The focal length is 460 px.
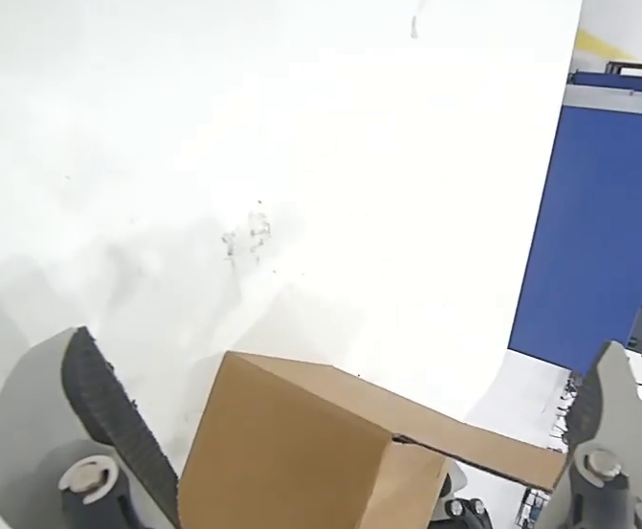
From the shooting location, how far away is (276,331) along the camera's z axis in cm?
20.4

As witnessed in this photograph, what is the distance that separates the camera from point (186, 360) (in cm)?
16.9

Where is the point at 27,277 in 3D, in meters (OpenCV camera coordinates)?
(-0.074, 0.004, 0.124)

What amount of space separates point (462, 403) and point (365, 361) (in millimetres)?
240

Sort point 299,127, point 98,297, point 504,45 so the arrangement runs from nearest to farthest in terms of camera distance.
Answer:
point 98,297 → point 299,127 → point 504,45

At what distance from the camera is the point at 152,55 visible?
0.451ft

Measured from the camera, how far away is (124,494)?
2.87 inches

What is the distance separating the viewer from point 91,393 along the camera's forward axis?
8.7cm

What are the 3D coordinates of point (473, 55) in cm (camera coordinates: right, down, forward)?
(9.1, -12.6, 28.3)

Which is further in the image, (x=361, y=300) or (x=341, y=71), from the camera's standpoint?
(x=361, y=300)

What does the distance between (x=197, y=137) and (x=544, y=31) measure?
0.332 meters

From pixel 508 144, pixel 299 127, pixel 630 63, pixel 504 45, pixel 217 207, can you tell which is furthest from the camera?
pixel 630 63

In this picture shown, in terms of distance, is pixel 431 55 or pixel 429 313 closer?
pixel 431 55

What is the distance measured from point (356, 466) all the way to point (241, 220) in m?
0.097

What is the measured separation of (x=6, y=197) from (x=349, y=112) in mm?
136

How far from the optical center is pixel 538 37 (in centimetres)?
35.7

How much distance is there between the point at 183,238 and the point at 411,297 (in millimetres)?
182

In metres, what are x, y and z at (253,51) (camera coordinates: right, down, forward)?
(-0.022, -0.069, 0.163)

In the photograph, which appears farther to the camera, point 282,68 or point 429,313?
point 429,313

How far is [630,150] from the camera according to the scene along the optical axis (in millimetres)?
854

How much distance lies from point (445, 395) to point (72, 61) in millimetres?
375

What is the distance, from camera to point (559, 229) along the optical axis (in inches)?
38.26

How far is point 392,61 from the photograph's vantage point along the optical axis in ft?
0.734
